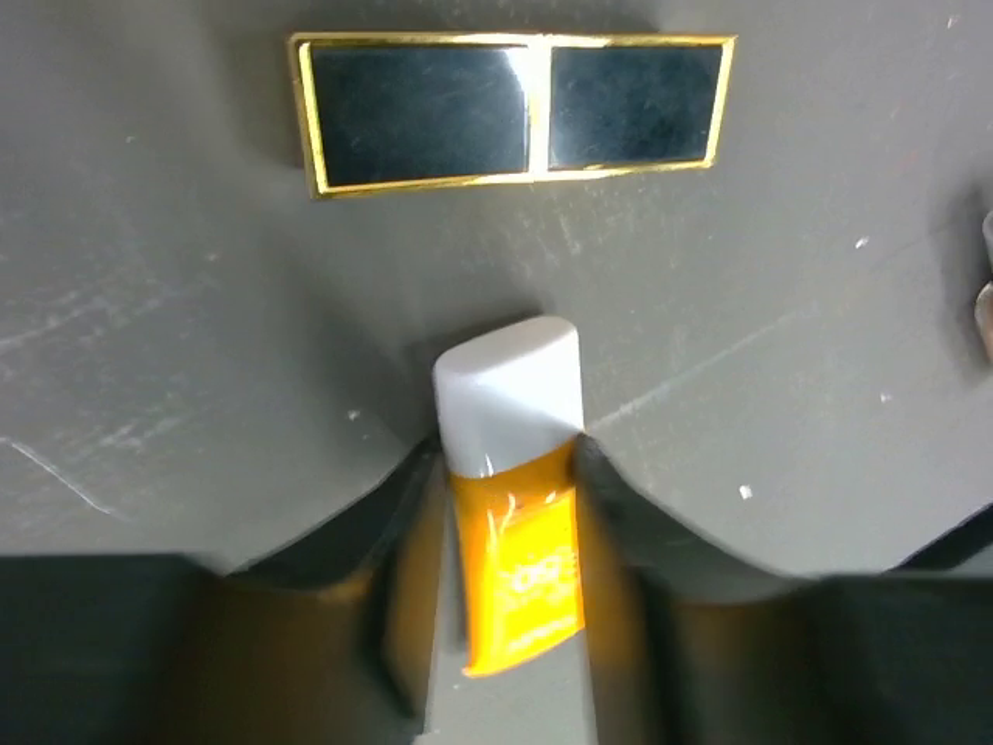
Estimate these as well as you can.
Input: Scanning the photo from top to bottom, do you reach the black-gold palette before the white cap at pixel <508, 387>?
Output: Yes.
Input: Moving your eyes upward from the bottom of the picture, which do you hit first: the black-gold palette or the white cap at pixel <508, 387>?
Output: The white cap.
